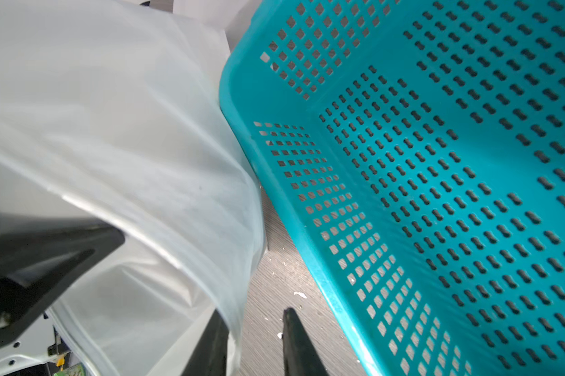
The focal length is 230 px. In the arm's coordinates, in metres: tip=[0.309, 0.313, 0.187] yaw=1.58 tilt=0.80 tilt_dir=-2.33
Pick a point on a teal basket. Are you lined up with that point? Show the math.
Teal basket: pixel (408, 101)
Going straight down, the gripper lands at: (323, 277)
Offset right in the picture ~ 0.043 m
Offset up in the picture ~ 0.132 m
Picture right, in the arm's axes = (cos(yaw), sin(yaw)) = (cos(1.58), sin(1.58)) = (-0.009, 1.000)
Picture up, in the arm's axes = (-sin(yaw), cos(yaw)) = (-1.000, -0.009)
Move = offset right * picture right + offset up * picture up = 0.043 * (-0.009, 1.000) + 0.132 * (-1.000, -0.009) = (-0.132, 0.042) m
New position = tip + move = (0.309, 0.313) + (-0.132, 0.042) = (0.177, 0.355) m
Length of the move = sqrt((-0.132)**2 + 0.042**2) = 0.139 m
Lined up (within 0.02 m)? 0.139 >= 0.02, so no
